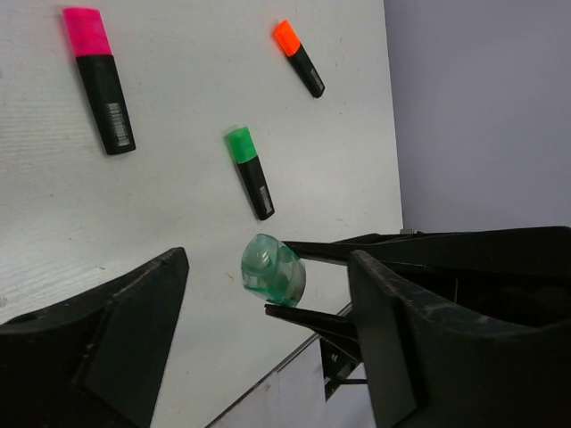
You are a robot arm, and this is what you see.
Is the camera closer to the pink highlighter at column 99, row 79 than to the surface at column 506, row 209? Yes.
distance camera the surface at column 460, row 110 64cm.
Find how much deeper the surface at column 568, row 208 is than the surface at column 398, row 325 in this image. 50cm.
